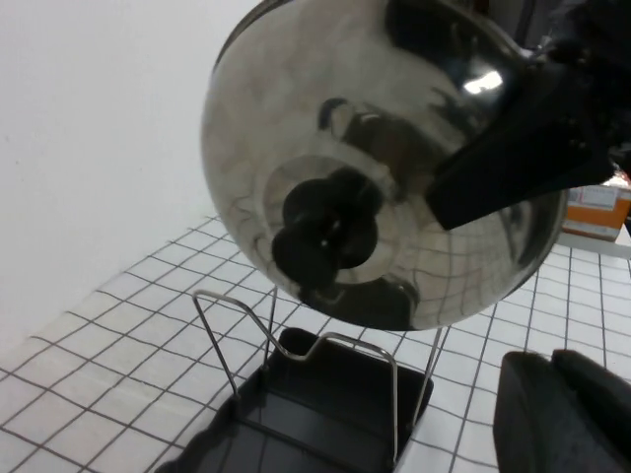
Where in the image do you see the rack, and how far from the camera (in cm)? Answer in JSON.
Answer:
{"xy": [325, 408], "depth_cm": 53.3}

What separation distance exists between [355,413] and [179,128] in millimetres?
437

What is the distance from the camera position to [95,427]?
0.497m

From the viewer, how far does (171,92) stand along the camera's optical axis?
0.727m

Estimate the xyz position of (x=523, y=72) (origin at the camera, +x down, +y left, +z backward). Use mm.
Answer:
(-66, -81, -231)

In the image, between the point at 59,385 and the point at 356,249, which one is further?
the point at 59,385

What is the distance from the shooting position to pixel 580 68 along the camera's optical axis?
23.1cm

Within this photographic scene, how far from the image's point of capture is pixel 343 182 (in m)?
0.261

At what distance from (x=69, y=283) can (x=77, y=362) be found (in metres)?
0.107

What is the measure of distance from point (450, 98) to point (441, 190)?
0.036 m

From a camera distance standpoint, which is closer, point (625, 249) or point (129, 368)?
point (129, 368)

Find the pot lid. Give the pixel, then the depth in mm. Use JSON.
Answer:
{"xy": [394, 129], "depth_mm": 245}

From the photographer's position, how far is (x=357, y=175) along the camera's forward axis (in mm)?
258

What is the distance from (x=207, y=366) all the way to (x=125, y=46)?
34.3cm

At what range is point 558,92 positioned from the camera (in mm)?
207

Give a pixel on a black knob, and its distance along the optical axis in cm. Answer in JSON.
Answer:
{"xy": [324, 232], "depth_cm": 26.1}

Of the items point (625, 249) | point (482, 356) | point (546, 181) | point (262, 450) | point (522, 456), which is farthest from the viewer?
point (625, 249)

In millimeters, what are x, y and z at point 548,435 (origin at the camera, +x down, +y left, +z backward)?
(26, -32, -81)

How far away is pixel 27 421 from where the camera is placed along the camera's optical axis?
493 mm

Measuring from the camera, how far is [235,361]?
1.987ft
